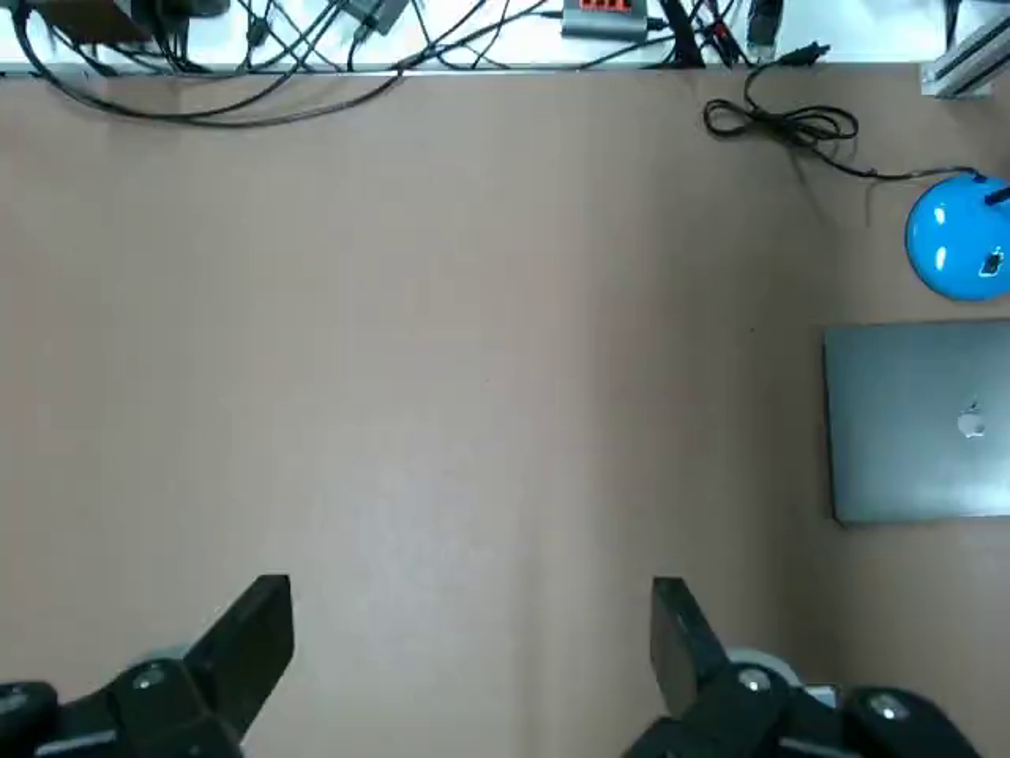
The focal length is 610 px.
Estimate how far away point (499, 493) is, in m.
0.67
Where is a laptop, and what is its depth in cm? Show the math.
Position in the image: (917, 390)
Edges: (916, 324), (926, 518)
Span in pixels = √((926 - 916)² + (518 - 324)²) = 194 px
True span ≈ 21.1 cm
Distance = focal length × true span / span in pixels = 610 × 21.1 / 194 = 66.3 cm
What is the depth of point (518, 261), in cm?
68.1
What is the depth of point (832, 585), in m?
0.66
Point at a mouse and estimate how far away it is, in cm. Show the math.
Position in the image: (955, 232)
Edges: (957, 176), (957, 299)
Span in pixels = 299 - 176 = 123 px
True span ≈ 13.5 cm
Distance = focal length × true span / span in pixels = 610 × 13.5 / 123 = 67.0 cm
